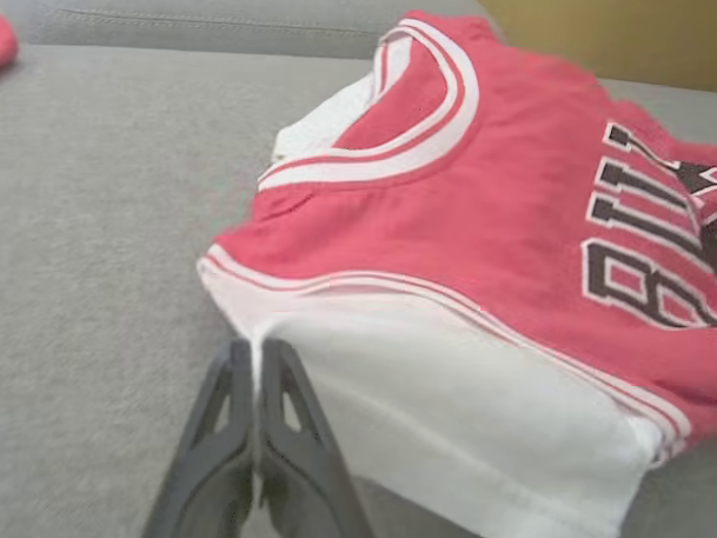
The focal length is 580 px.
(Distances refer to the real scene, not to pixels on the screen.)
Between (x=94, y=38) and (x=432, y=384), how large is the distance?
50.4cm

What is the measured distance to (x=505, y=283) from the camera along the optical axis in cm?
21.8

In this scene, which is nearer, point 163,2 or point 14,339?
point 14,339

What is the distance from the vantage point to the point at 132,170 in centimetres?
25.0

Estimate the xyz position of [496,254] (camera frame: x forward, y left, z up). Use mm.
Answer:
(228, -50, 5)

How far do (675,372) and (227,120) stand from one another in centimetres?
22.8

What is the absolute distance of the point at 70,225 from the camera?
0.702 feet

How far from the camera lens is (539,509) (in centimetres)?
14.4

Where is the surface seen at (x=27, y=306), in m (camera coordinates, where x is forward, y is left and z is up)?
(0.182, 0.113, -0.012)

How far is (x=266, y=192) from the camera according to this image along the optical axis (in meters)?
0.237

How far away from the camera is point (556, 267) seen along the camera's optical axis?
0.232 metres

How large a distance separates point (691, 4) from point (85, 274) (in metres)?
0.683

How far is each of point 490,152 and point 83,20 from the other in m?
0.425

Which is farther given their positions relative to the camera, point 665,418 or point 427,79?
point 427,79

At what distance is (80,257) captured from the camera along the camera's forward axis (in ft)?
0.668

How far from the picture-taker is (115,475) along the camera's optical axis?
152 mm

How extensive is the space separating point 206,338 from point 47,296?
0.059 metres

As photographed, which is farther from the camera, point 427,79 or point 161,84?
point 161,84

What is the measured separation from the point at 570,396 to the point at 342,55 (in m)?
0.528

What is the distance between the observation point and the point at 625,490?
0.493 ft

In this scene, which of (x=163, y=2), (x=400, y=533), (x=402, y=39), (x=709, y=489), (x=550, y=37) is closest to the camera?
(x=400, y=533)

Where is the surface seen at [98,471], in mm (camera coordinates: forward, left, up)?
(151, 73, -58)

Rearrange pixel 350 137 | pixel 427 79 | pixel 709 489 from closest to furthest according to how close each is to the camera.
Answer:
pixel 709 489 → pixel 350 137 → pixel 427 79
